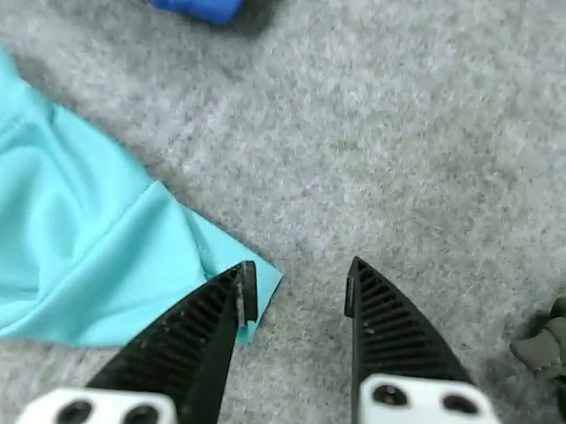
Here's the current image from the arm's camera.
Q: checking depth order, the teal shirt @ (89,256) or the point at (65,397) nearer the camera?
A: The point at (65,397).
Q: depth of the point at (192,117)
I need it in centimetres.
A: Approx. 15.6 cm.
Q: Distance, the teal shirt @ (89,256) to the point at (170,140)? I need it in centimetres.
A: Approx. 5.2 cm.
Q: Straight-line distance, the point at (192,117) to the point at (522,156)? I need it in centimetres.
A: Approx. 13.9 cm.
Q: depth of the point at (170,140)
I need it in centimetres.
A: Approx. 15.4 cm.
